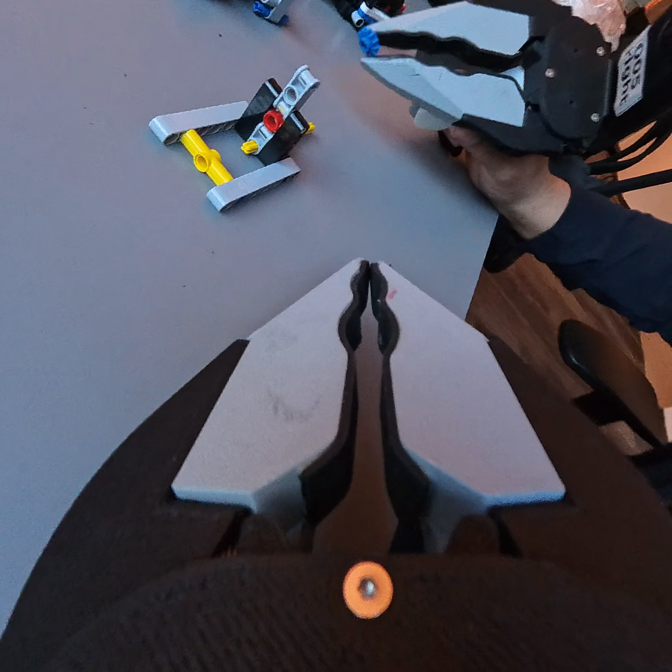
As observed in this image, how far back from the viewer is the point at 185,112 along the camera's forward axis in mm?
164

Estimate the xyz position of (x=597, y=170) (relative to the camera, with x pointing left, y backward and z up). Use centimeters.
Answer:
(-66.8, -95.3, 42.0)

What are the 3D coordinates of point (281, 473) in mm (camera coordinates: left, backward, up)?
(8, -70, -22)

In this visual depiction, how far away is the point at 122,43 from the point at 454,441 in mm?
196

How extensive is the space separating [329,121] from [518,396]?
216mm

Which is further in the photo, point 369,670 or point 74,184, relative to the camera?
point 74,184

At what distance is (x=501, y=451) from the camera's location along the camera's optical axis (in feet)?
0.231

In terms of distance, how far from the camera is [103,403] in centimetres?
12.1

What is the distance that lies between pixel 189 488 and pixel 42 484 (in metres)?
0.061

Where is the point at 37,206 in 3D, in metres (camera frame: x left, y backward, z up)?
(0.086, -0.127, 0.039)

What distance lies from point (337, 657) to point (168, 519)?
0.032m

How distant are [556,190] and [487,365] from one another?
31.5 centimetres

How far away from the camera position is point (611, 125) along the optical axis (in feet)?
0.787

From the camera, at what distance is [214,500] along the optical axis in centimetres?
6.8

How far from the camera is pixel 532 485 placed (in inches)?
2.57

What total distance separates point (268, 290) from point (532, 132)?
192 mm

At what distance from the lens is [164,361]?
0.135 m

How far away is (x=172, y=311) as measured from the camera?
0.465ft

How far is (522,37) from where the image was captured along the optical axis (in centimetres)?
22.1
